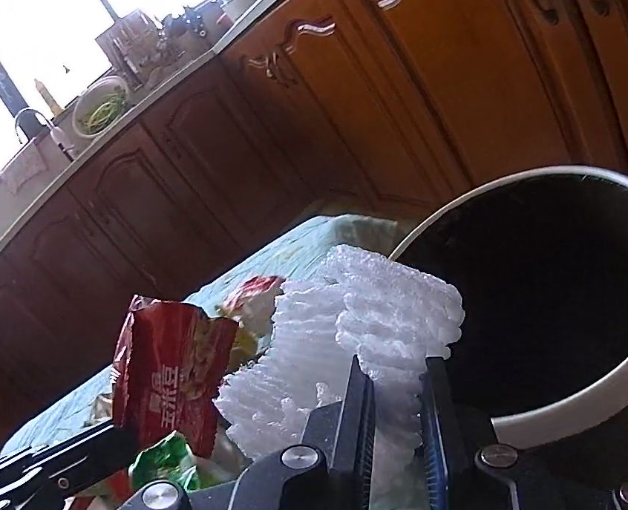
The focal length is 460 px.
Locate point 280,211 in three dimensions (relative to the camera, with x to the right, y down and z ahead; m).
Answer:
(-0.131, -0.167, 1.785)

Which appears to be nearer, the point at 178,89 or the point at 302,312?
the point at 302,312

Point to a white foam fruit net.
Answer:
(361, 335)

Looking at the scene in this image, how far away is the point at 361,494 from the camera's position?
76 millimetres

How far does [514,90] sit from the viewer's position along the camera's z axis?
60.4 cm

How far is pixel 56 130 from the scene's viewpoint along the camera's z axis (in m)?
1.729

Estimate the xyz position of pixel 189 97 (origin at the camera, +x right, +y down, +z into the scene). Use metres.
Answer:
(-0.464, -0.559, 1.548)

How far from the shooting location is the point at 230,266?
1753 millimetres

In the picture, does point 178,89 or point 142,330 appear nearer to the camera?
point 142,330

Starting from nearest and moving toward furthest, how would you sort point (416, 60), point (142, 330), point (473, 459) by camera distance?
1. point (473, 459)
2. point (142, 330)
3. point (416, 60)

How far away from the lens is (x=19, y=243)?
4.639ft

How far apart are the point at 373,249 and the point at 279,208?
52.07 inches

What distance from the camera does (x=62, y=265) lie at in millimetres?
1498

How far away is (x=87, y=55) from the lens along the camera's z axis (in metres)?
1.857

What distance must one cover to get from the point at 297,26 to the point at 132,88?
44.49 inches

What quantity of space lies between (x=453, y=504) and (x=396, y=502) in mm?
178

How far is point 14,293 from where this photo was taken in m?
1.432

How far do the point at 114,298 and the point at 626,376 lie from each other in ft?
5.556
